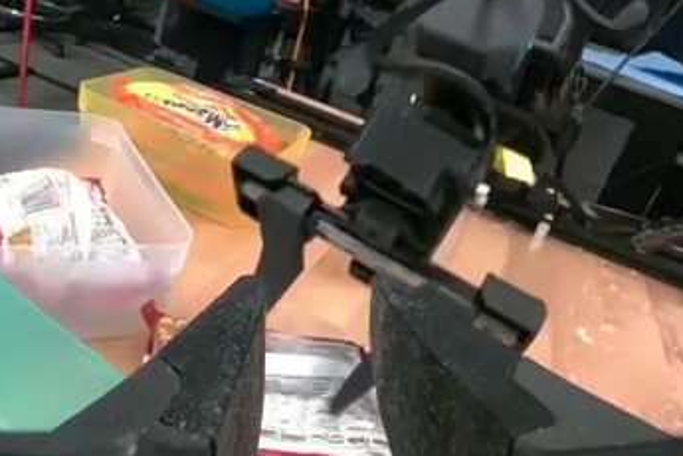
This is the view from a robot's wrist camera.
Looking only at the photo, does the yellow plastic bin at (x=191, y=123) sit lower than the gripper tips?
no
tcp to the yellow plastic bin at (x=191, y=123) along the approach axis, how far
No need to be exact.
approx. 41 cm
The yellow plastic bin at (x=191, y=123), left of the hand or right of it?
left
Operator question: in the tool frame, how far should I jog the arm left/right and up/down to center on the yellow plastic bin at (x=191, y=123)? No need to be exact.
6 cm to the left and 7 cm down
